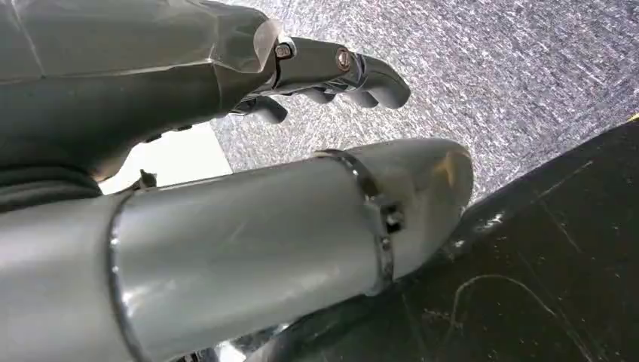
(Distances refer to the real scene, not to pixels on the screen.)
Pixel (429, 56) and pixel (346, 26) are 270 mm apart.
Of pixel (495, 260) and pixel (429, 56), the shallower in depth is pixel (495, 260).
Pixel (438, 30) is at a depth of 625 mm.
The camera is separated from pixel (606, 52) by 443 mm.
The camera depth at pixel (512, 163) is 557 mm.
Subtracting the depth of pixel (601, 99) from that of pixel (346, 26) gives 360 mm.
